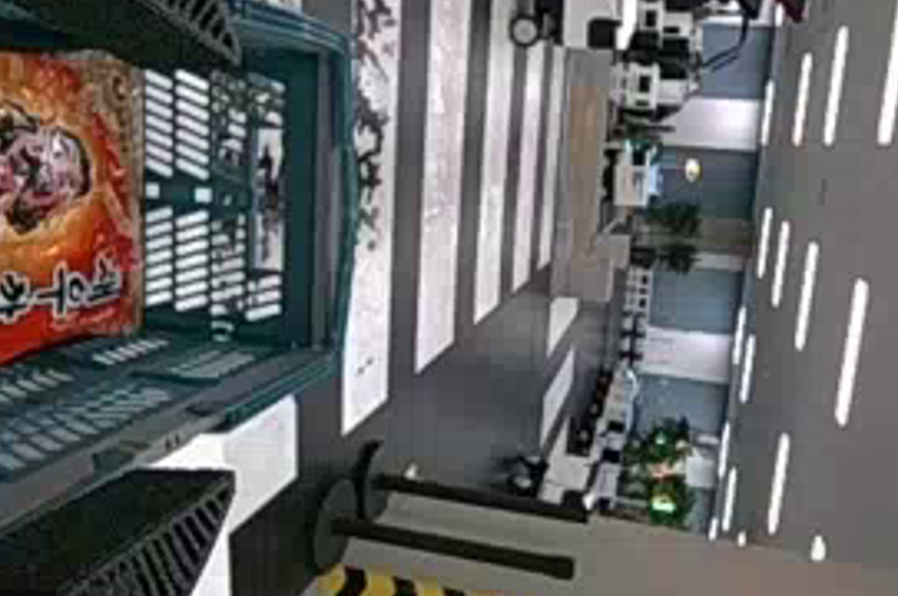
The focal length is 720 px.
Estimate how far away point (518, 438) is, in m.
5.972
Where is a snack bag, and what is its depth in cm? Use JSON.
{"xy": [21, 120], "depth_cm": 34.0}
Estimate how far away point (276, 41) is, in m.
0.383
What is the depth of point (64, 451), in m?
0.282
